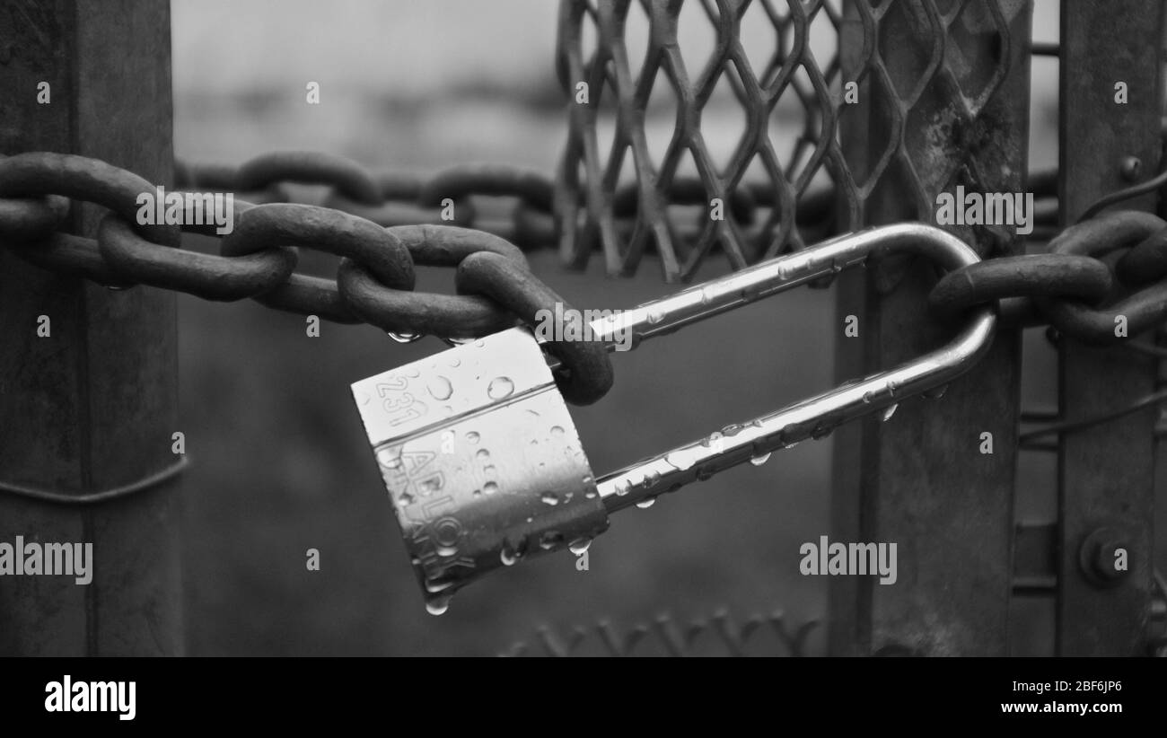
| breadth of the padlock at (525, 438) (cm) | 3 |
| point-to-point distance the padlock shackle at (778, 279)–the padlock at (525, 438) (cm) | 6 |
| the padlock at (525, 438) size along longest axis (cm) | 11 |
